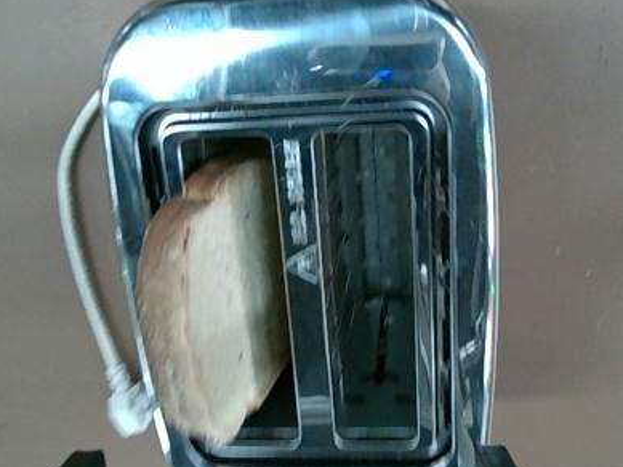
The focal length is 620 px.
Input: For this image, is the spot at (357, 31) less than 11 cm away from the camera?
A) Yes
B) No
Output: B) No
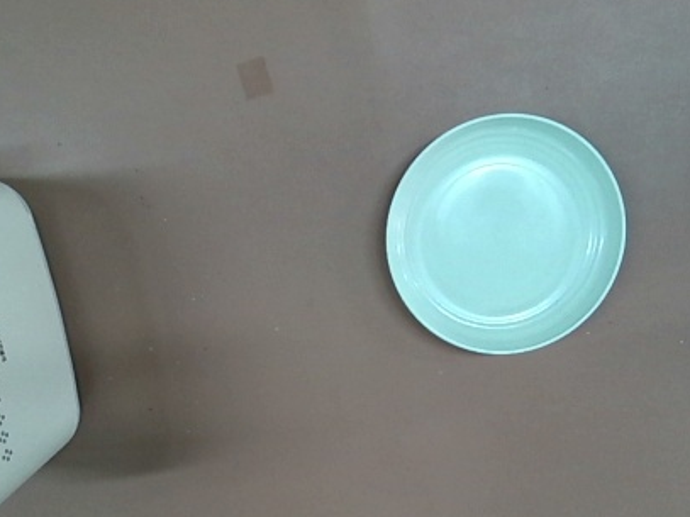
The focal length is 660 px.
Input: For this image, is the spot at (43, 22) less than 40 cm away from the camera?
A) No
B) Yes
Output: A) No
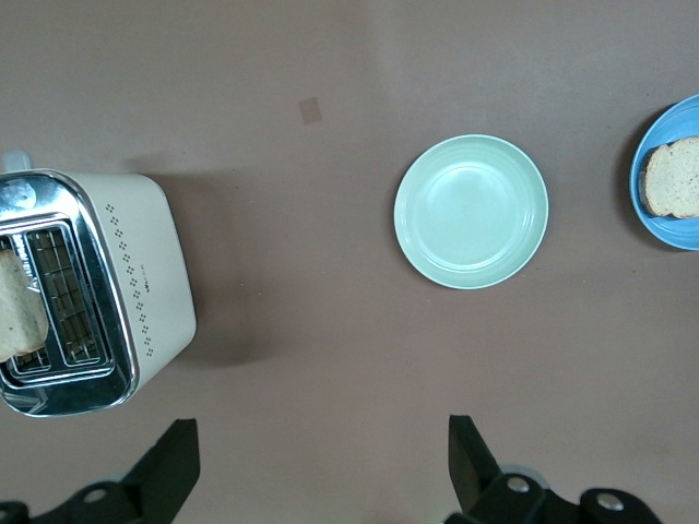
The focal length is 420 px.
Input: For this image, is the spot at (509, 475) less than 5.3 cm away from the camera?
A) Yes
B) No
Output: B) No
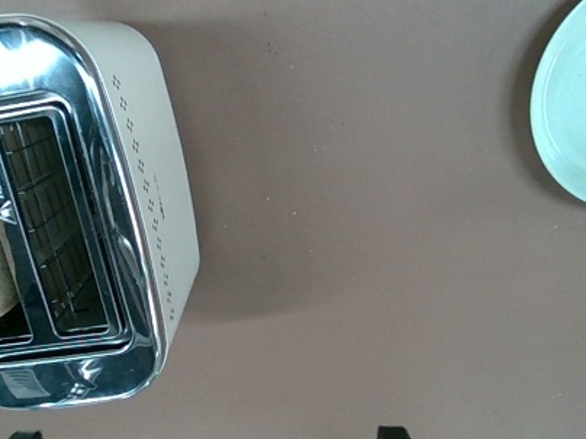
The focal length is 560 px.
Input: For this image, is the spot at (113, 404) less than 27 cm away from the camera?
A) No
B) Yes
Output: A) No
